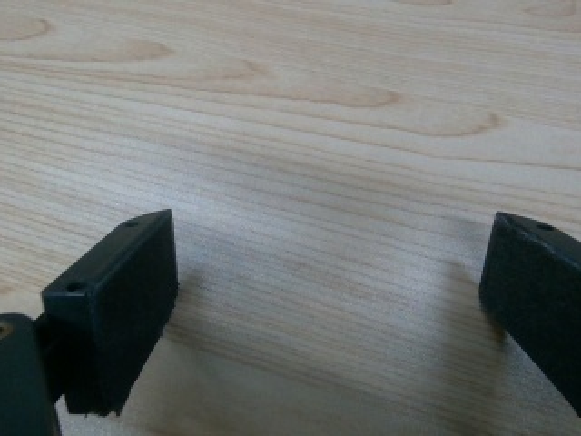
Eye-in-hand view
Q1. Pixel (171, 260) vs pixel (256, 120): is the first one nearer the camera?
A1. Yes.

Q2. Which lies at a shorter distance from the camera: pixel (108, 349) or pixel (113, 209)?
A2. The nearer one is pixel (108, 349).

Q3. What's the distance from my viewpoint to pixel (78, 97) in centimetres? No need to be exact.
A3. About 14 centimetres.

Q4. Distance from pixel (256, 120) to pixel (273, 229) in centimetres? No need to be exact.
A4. The distance is about 4 centimetres.

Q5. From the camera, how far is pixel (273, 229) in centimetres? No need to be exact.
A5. It's about 11 centimetres away.

